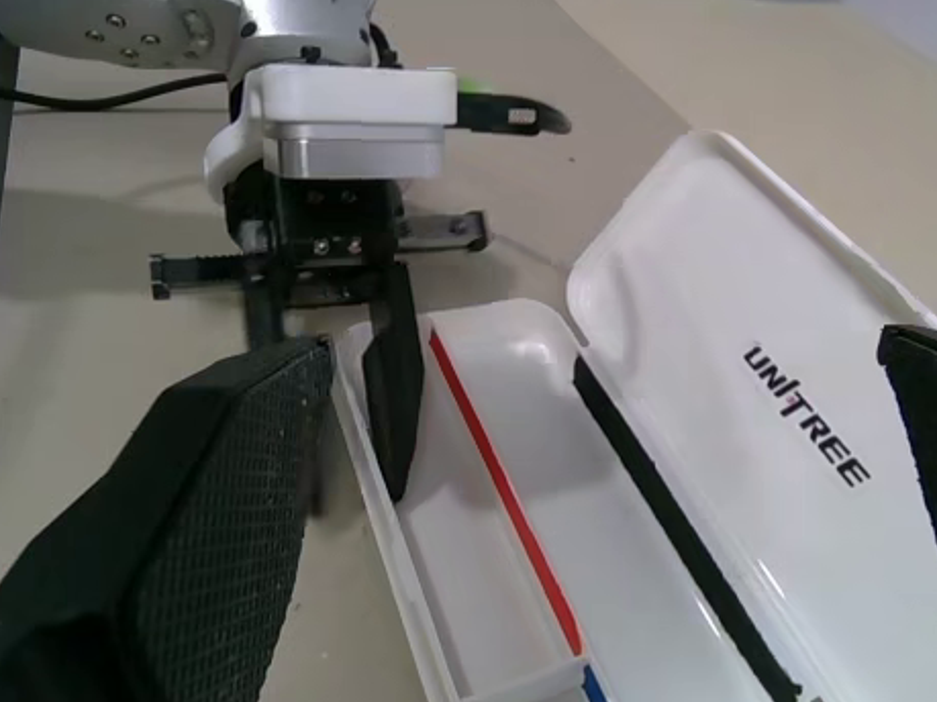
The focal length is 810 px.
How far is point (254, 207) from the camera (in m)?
0.279
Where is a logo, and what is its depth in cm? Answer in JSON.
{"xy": [795, 409], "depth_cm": 25.7}
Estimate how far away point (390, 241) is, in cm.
26.8
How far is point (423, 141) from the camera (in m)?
0.218
